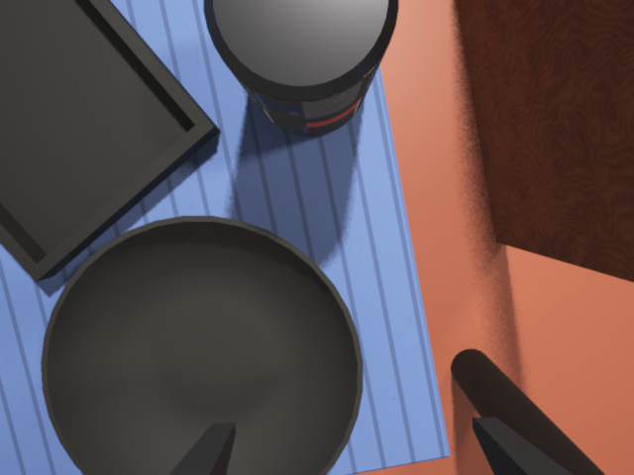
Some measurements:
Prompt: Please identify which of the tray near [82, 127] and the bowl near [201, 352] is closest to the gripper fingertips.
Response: The bowl.

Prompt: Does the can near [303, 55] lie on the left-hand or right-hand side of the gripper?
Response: Left.

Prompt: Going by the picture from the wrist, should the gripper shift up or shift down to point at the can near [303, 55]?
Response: Up.

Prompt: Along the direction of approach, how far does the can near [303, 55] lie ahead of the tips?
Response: 1.1 in.

